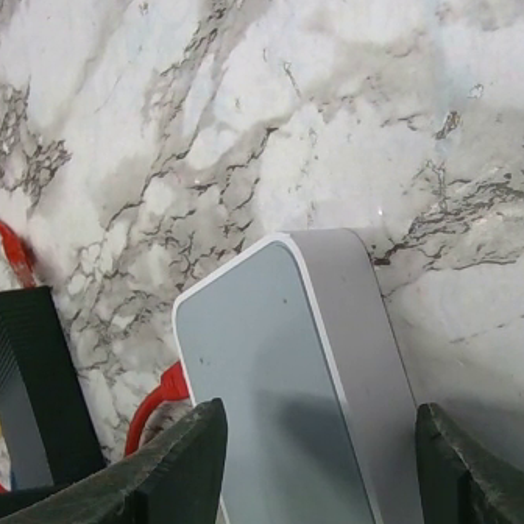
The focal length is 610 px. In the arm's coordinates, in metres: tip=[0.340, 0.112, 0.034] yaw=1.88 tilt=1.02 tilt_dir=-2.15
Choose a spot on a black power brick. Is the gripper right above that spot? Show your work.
Black power brick: pixel (21, 348)
Spot straight below the gripper: (319, 418)
Error right in the image ~ -0.220 m
Error up in the image ~ -0.006 m, after correcting for the viewing angle (in raw pixels, the point is above the landing spot)
Image right, in the arm's axes = (cos(yaw), sin(yaw)) = (cos(1.88), sin(1.88)) = (-0.304, 0.953)
Image up, in the arm's axes = (-sin(yaw), cos(yaw)) = (-0.953, -0.304)
Move = error right * image right + error up * image up = -0.220 * (-0.304, 0.953) + (-0.006) * (-0.953, -0.304) = (0.073, -0.208) m
New position = tip + move = (0.340, 0.112) + (0.073, -0.208) = (0.413, -0.096) m
Distance to move = sqrt(0.073**2 + (-0.208)**2) = 0.220 m
Lined up (within 0.02 m)? 0.220 >= 0.02, so no
